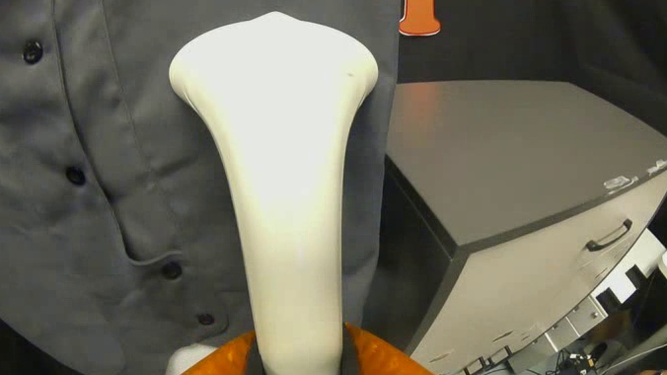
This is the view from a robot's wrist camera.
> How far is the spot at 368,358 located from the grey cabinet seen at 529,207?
About 0.207 metres.
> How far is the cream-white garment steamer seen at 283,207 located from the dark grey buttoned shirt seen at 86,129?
About 0.152 metres.
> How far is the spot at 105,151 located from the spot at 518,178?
About 0.341 metres.
